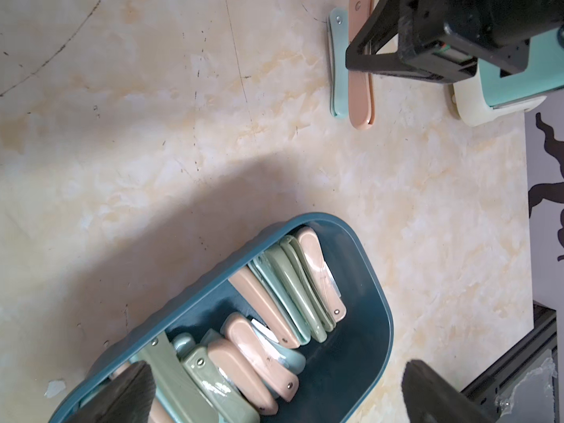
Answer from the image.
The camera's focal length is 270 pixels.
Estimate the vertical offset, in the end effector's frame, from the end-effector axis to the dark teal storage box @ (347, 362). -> 13.6 cm down.
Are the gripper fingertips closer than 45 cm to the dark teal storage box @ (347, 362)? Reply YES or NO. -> YES.
